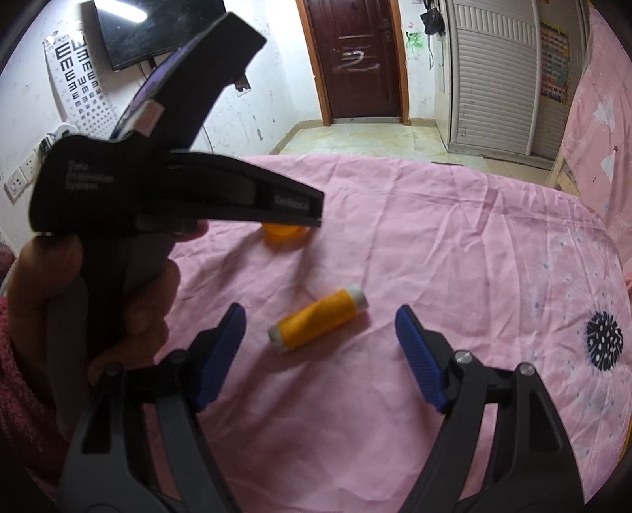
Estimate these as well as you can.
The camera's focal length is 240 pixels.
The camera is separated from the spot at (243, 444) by 9.2 centimeters.
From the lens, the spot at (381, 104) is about 209.4 centimeters away.
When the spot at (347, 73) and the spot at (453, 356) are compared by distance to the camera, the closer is the spot at (453, 356).
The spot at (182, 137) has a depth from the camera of 6.7 centimeters.
